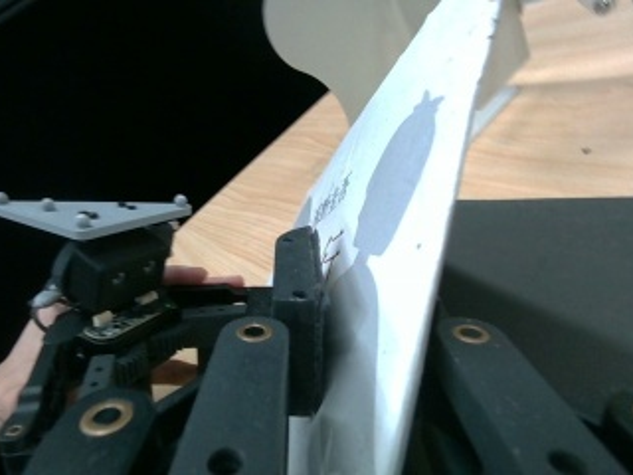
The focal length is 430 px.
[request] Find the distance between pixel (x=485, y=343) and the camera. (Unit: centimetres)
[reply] 7.2
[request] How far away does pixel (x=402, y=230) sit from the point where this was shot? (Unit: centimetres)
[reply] 8.2
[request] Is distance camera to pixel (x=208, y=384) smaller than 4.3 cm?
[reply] no
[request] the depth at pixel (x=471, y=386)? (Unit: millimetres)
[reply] 61
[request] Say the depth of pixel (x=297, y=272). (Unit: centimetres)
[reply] 9.4
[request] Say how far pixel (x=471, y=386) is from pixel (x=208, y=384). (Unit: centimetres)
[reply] 3.7
